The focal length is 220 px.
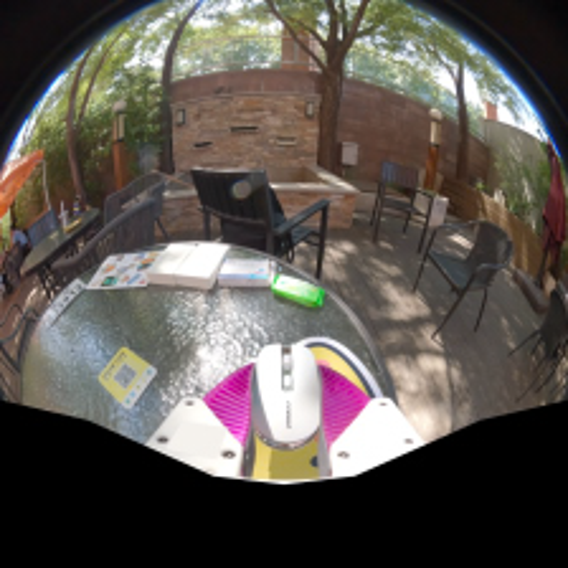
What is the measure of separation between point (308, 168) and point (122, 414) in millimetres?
3829

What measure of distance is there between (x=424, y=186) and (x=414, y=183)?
1.501 m

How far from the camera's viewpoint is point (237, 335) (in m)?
0.322

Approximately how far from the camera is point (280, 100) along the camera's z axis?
278.2cm

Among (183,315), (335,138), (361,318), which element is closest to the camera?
(183,315)

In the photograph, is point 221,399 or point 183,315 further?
point 183,315

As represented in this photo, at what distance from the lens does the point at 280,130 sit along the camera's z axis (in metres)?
3.164

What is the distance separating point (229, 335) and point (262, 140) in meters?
3.897

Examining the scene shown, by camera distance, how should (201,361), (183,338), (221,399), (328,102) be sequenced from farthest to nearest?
(328,102)
(183,338)
(201,361)
(221,399)

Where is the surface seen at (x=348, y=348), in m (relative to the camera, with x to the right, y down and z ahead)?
(0.094, 0.096, 0.307)

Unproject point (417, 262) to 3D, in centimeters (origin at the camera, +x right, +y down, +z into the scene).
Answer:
(132.9, -20.9, 193.3)

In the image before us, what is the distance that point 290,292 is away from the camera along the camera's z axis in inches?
15.01

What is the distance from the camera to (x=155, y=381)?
0.806 ft

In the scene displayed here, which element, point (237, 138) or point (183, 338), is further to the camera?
point (237, 138)

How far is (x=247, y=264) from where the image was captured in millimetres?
443

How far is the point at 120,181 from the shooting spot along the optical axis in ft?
7.660

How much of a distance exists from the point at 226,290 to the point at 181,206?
2128 millimetres

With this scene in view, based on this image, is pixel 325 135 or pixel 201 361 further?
pixel 325 135

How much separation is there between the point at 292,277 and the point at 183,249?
256 mm

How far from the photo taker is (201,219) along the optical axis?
2.201 m

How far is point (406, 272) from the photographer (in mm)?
1780

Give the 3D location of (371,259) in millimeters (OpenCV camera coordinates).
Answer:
(799, -215, 1925)

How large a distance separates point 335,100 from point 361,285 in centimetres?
331.7
